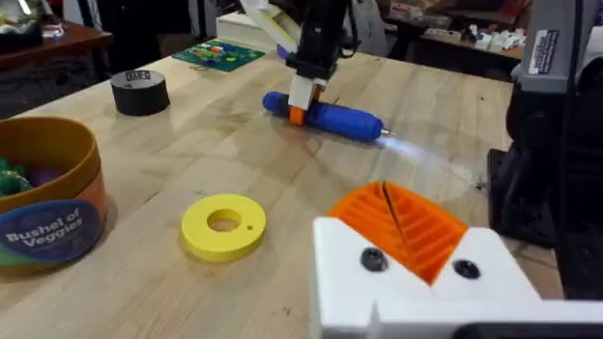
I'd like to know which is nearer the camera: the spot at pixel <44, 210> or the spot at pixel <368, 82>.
The spot at pixel <44, 210>.

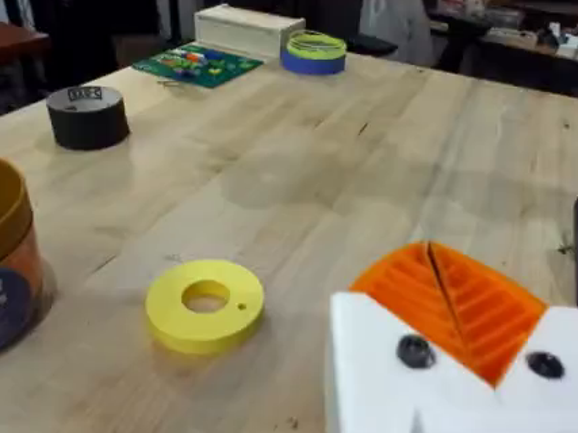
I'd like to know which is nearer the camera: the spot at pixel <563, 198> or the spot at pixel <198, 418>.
The spot at pixel <198, 418>.

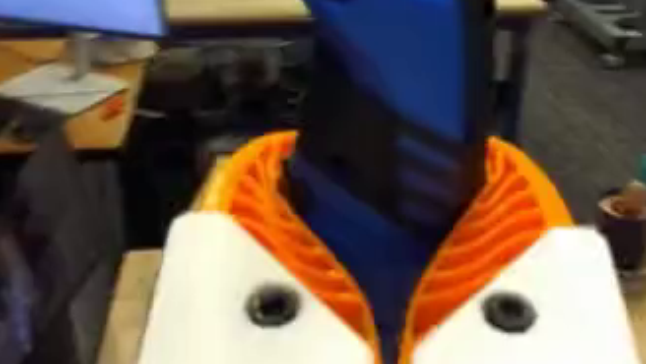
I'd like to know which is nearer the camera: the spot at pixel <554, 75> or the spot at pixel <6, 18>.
The spot at pixel <6, 18>.

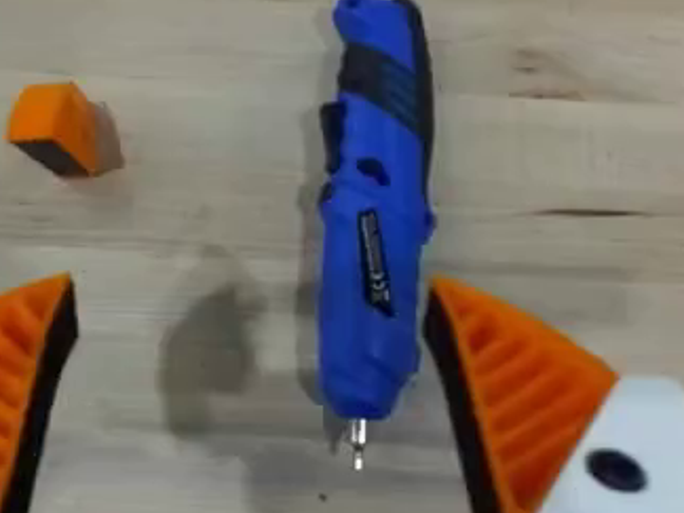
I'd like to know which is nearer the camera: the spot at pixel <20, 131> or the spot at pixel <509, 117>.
The spot at pixel <20, 131>.

